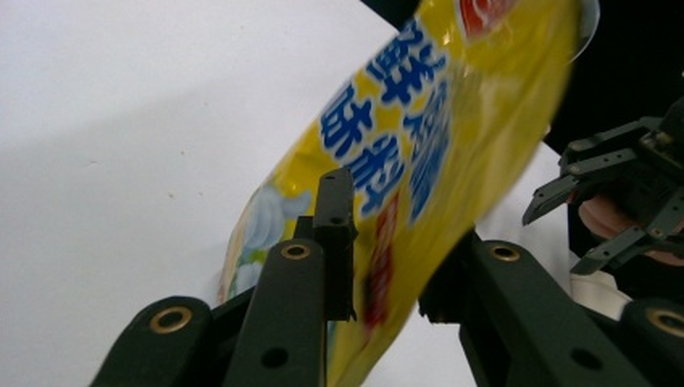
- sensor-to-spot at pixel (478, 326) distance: 74 millimetres
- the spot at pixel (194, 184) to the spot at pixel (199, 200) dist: 12 millimetres
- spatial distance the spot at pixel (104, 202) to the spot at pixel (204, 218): 51 millimetres
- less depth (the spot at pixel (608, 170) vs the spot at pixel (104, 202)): The spot at pixel (104, 202)
